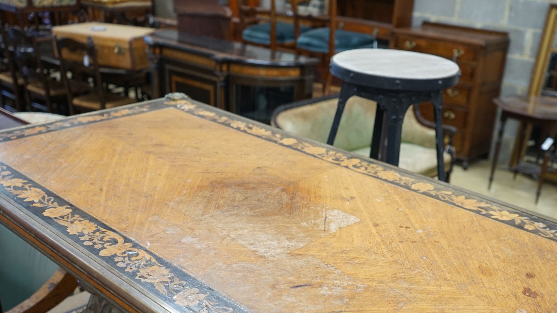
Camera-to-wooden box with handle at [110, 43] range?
4.28 m
